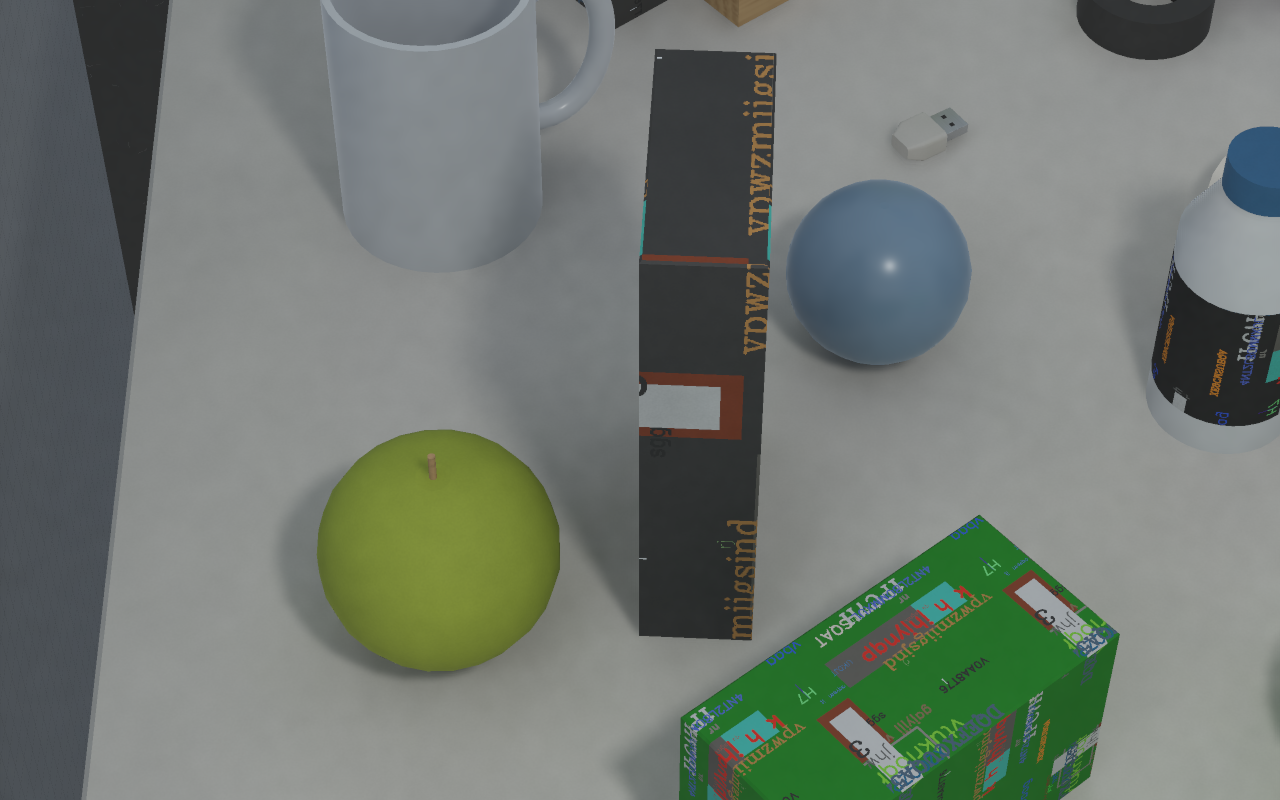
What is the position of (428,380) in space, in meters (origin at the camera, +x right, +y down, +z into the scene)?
(-0.077, -0.007, 1.019)

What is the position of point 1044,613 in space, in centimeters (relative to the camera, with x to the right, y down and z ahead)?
(12.3, 6.5, 85.0)

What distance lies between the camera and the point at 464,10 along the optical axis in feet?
3.459

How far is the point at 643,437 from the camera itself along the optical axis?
2.837 ft

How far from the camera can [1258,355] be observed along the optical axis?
957 mm

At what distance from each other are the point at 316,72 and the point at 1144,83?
334mm

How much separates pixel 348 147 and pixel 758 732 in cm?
31.7

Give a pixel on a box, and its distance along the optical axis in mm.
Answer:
[703,339], 831 mm

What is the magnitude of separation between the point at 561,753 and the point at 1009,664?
0.518 feet

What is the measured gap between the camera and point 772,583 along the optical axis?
956mm

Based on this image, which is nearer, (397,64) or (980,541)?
(980,541)

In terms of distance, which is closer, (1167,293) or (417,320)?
(1167,293)

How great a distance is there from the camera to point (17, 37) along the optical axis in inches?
55.39

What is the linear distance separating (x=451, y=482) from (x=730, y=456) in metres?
0.091

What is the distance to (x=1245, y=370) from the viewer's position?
962 mm

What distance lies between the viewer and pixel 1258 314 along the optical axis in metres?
0.942

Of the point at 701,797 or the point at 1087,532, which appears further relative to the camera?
the point at 1087,532

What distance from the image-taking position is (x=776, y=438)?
1000 millimetres
